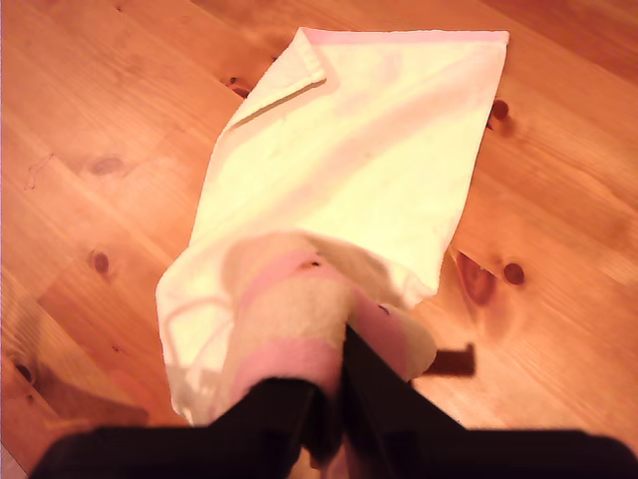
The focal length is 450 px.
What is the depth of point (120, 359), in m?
0.340
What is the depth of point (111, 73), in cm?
41.3
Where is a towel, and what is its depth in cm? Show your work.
Pixel: (342, 162)
Opposite edges: (203, 192), (444, 251)
Span in pixels = √((444 − 203)² + (251 − 192)²) = 248 px
Actual span ≈ 19.5 cm
Distance from the camera = focal length × actual span ÷ span in pixels = 450 × 19.5 ÷ 248 = 35.4 cm
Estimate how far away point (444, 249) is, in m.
0.330
